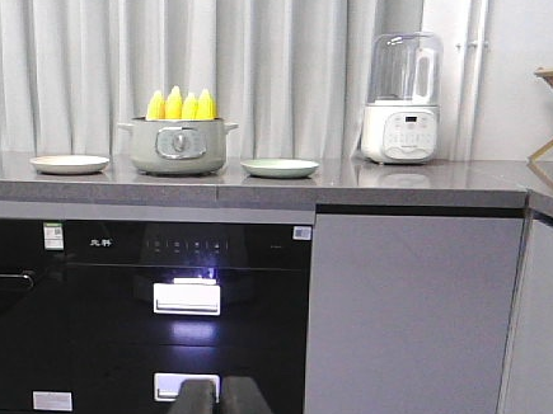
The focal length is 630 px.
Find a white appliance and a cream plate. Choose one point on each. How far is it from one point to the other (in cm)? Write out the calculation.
White appliance: pixel (402, 112), depth ≈ 176.4 cm
Cream plate: pixel (55, 165), depth ≈ 153.0 cm
Offset across the image ≈ 92.7 cm
Depth offset = 176.4 - 153.0 = 23.4 cm
Distance = sqrt(offset across the image^2 + depth offset^2) = sqrt(92.7^2 + 23.4^2) = 95.6 cm
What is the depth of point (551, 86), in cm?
191.1
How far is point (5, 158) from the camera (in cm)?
187.9
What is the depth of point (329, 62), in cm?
192.7
